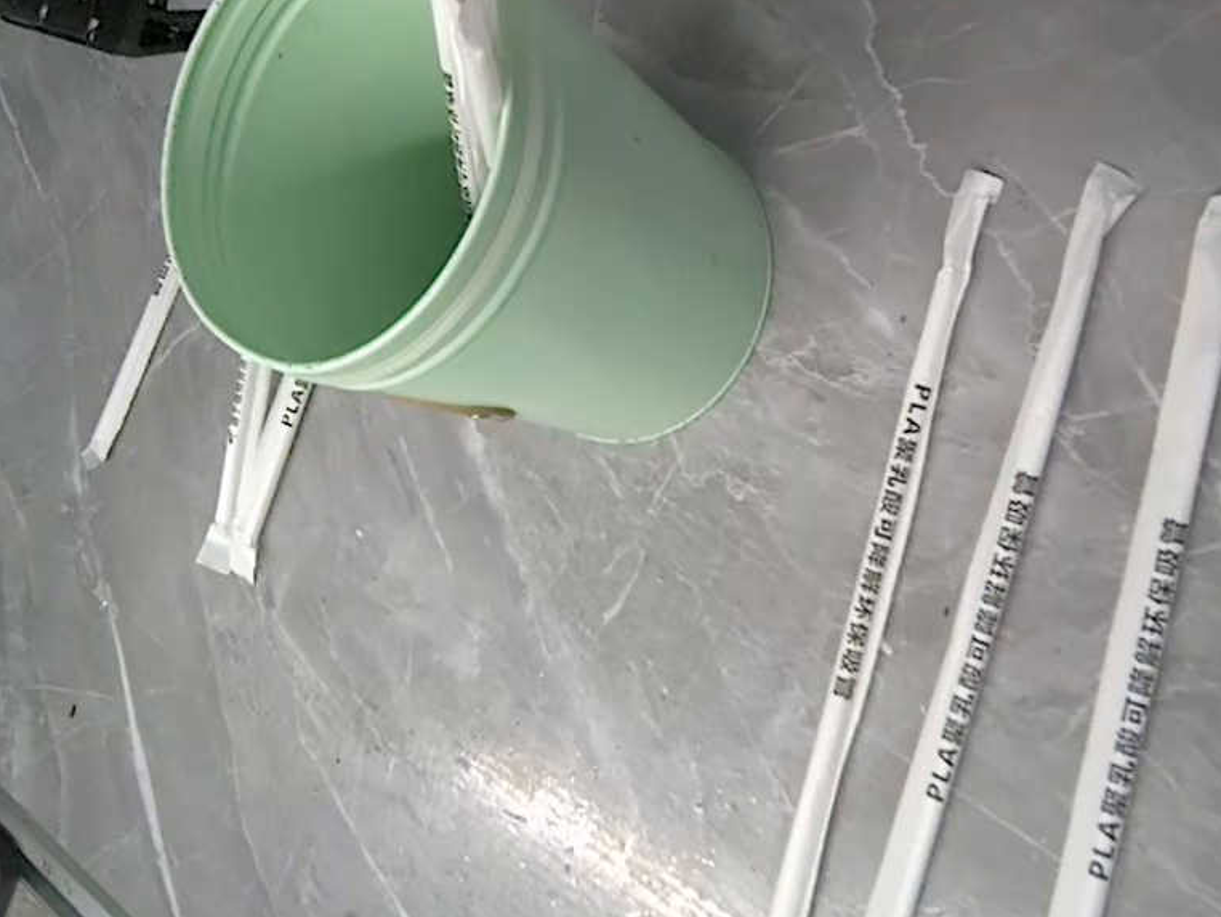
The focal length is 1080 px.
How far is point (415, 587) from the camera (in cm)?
40.2
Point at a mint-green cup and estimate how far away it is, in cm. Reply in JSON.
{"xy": [580, 303], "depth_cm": 25.9}
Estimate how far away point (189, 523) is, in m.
0.463
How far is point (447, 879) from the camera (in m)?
0.378
